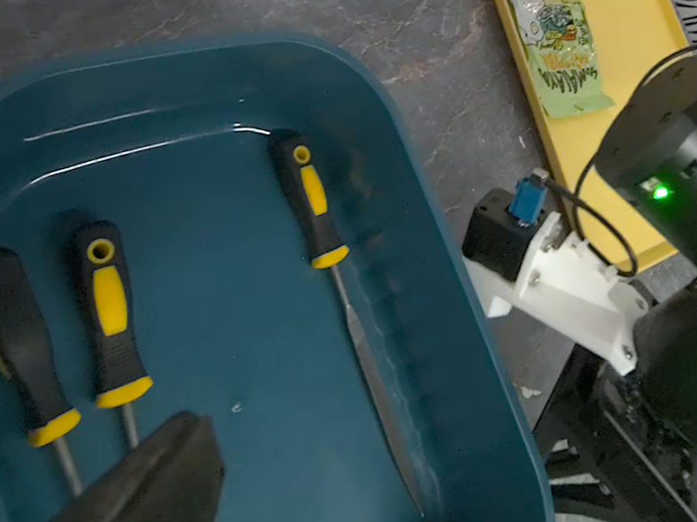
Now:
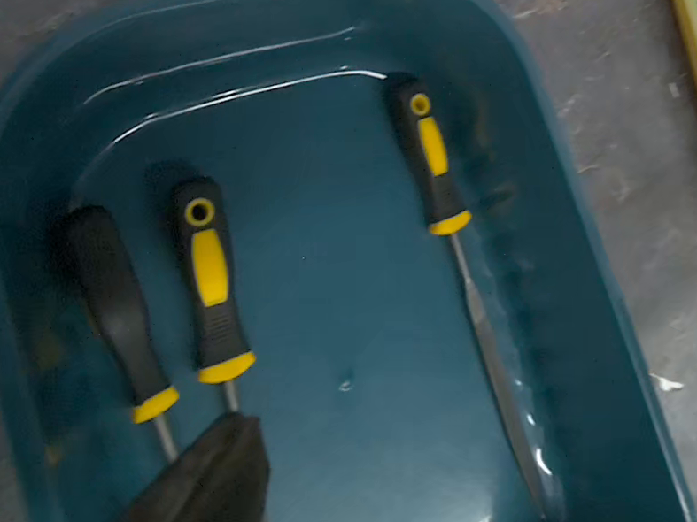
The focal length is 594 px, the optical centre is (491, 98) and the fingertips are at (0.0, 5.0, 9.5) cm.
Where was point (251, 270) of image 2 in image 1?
[149, 303]
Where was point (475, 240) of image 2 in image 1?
[353, 271]
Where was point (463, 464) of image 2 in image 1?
[348, 473]
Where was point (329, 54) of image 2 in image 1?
[218, 113]
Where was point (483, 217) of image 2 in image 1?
[359, 250]
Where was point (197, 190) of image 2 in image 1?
[97, 232]
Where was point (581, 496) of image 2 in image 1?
[455, 492]
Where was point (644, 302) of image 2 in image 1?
[504, 319]
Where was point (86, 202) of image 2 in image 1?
out of view
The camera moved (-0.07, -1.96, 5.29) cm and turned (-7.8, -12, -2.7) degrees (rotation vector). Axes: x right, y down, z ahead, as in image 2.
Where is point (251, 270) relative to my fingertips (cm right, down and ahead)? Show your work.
Match in image 1: (149, 303)
Lens distortion: small
With the camera's turn undone = (149, 303) rotated by (7.8, 12, 2.7) degrees = (301, 191)
Disparity in y = 191 - 270 = -79 px
Pixels from centre = 191 - 98 = 93 px
Depth = (focal length · move down - pixels from centre · move ahead) / disparity = (594 · (-1.96) - 93 · 5.29) / (-79) = (-1164.24 - 491.97) / (-79) = -1656.21 / (-79) = 21.0 cm
Right of the camera ≈ -8.4 cm
Down from the camera ≈ 5.7 cm
Offset = (right, down, depth) - fingertips = (-8.4, 5.7, 21.0) - (0.0, 5.0, 9.5) = (-8.4, 0.7, 11.5) cm
Between the fingers? no
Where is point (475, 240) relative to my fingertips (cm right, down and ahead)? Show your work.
Match in image 1: (353, 271)
Lens distortion: small
With the camera's turn undone = (353, 271) rotated by (7.8, 12, 2.7) degrees = (476, 179)
Disparity in y = 179 - 240 = -61 px
Pixels from centre = 179 - 98 = 81 px
Depth = (focal length · move down - pixels from centre · move ahead) / disparity = (594 · (-1.96) - 81 · 5.29) / (-61) = (-1164.24 - 428.49) / (-61) = -1592.73 / (-61) = 26.1 cm
Right of the camera ≈ -0.7 cm
Down from the camera ≈ 5.8 cm
Offset = (right, down, depth) - fingertips = (-0.7, 5.8, 26.1) - (0.0, 5.0, 9.5) = (-0.7, 0.8, 16.6) cm
Between the fingers? no
